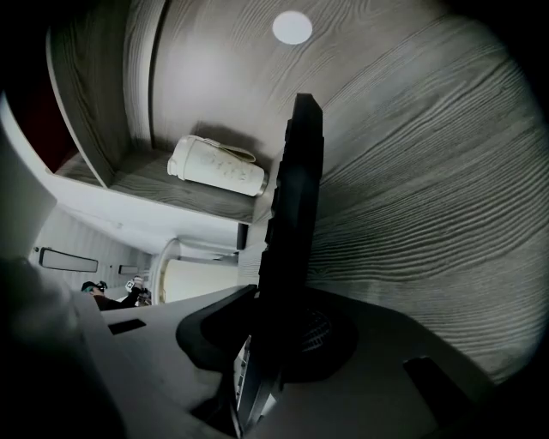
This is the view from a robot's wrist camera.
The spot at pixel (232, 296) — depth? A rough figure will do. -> 3 inches
